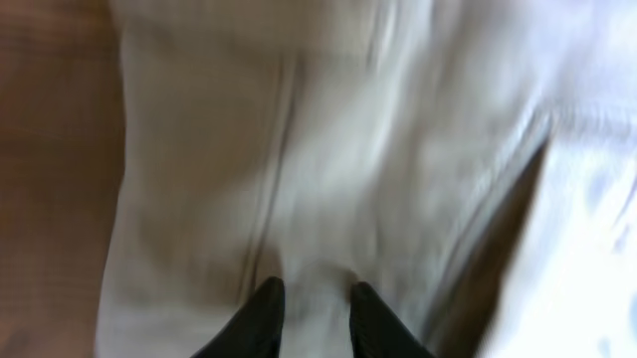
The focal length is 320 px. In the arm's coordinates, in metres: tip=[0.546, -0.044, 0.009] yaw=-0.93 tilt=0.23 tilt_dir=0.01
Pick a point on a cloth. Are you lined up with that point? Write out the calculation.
Cloth: at (343, 122)
Going straight down, the gripper lands at: (311, 270)
Gap right in the image ≈ 0.009 m
Gap up in the image ≈ 0.048 m
Image right, in the arm's axes = (cos(yaw), sin(yaw)) = (cos(-0.93), sin(-0.93)) = (0.598, -0.802)
Image up, in the arm's axes = (-sin(yaw), cos(yaw)) = (0.802, 0.598)
Move = gap right × image right + gap up × image up = 0.009 × (0.598, -0.802) + 0.048 × (0.802, 0.598) = (0.044, 0.021) m
Goal = tip + move = (0.546, -0.044) + (0.044, 0.021) = (0.590, -0.023) m
Distance to move = √(0.044² + 0.021²) = 0.049 m
Lined up (within 0.02 m)? 0.049 ≥ 0.02, so no
